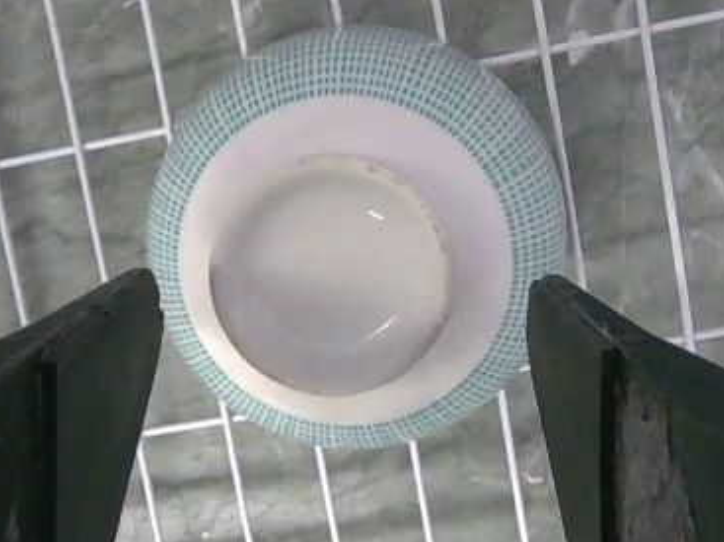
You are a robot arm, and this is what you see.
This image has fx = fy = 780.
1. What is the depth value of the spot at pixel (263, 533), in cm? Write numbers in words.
Twenty-eight centimetres.
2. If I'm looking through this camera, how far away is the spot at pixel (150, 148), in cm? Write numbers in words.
Twenty-six centimetres.
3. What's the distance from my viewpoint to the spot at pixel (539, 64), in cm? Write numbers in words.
Twenty-four centimetres.
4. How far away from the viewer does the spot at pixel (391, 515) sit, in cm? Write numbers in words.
Twenty-eight centimetres.
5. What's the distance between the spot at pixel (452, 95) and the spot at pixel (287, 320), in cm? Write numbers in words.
Six centimetres.
